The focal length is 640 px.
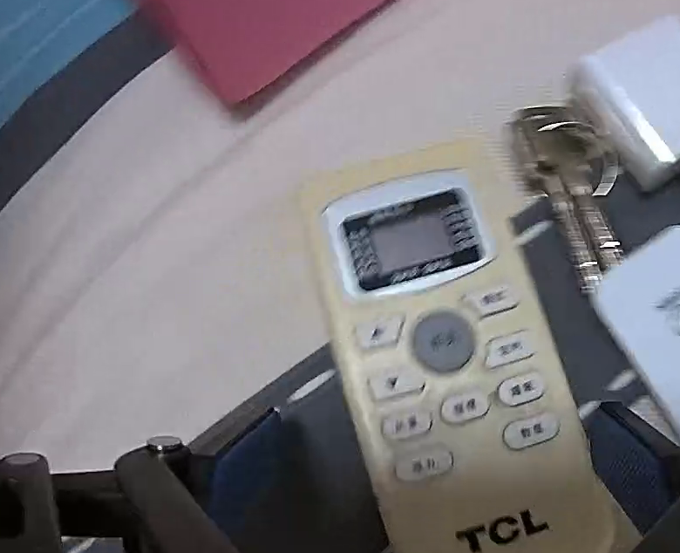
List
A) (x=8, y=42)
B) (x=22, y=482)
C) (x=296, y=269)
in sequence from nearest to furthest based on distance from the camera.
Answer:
(x=22, y=482) → (x=296, y=269) → (x=8, y=42)

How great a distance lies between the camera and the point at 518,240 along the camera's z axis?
0.168 meters

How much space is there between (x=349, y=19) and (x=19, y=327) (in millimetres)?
145

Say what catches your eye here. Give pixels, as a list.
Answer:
- cream plastic TCL remote (459, 364)

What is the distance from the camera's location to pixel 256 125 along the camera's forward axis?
0.640 ft

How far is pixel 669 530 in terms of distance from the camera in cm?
6.6

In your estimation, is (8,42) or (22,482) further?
(8,42)

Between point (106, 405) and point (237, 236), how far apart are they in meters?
0.063

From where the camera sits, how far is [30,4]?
0.793 feet

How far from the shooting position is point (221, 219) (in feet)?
0.618

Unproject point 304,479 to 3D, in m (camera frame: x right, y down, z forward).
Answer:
(-0.010, 0.052, 0.162)

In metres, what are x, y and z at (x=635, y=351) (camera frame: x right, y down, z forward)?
(0.070, 0.018, 0.144)

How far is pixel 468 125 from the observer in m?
0.181

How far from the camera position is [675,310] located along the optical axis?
0.145 meters

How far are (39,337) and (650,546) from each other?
0.605 ft

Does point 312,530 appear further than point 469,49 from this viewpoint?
No

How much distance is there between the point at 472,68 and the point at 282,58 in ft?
0.188

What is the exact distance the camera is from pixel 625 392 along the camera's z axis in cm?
14.9
